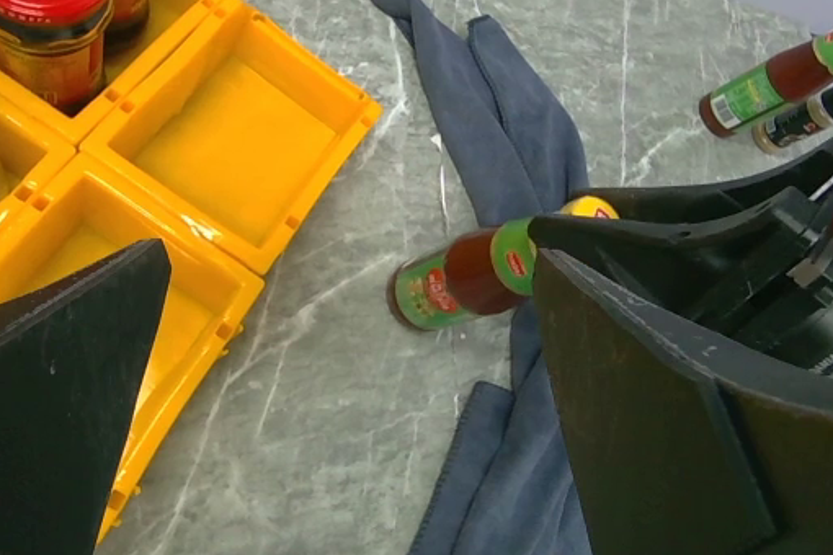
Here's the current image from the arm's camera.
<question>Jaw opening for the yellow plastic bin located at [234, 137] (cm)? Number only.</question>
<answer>11.6</answer>
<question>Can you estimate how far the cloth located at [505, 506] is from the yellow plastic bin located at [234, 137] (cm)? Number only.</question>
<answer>30.7</answer>
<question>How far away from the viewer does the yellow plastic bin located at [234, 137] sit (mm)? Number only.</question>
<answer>451</answer>
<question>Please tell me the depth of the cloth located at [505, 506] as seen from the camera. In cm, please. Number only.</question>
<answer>41.4</answer>
